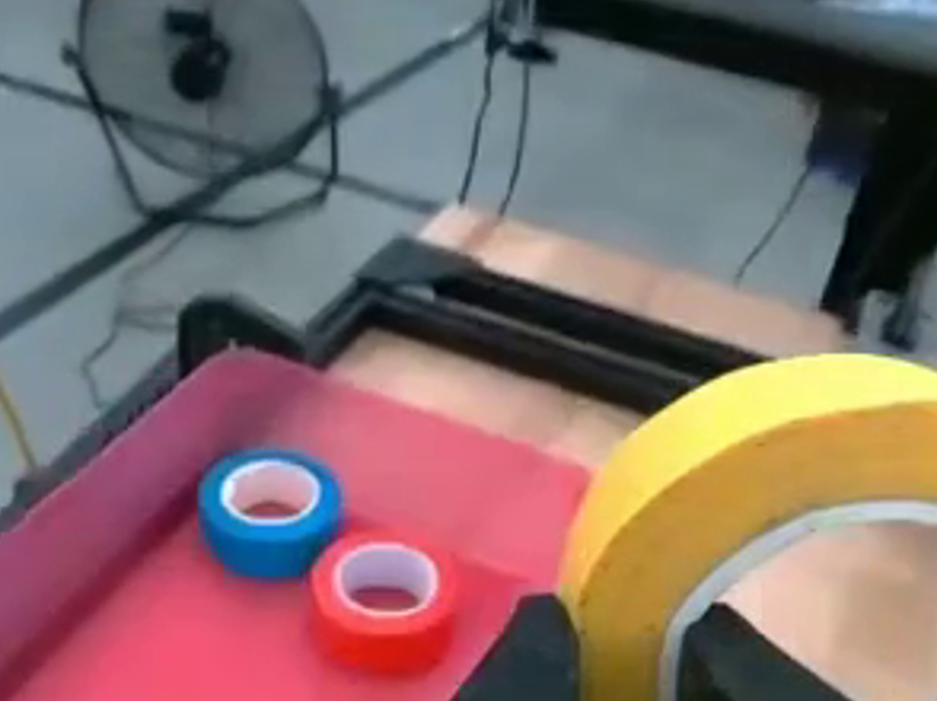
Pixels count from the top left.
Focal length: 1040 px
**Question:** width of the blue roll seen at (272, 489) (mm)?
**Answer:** 58

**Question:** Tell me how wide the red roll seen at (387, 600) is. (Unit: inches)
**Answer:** 2.2

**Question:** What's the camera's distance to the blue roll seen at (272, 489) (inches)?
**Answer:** 18.2

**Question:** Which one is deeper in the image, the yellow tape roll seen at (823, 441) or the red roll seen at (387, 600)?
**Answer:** red roll

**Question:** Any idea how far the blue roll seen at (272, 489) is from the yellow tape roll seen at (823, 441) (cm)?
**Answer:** 39.9

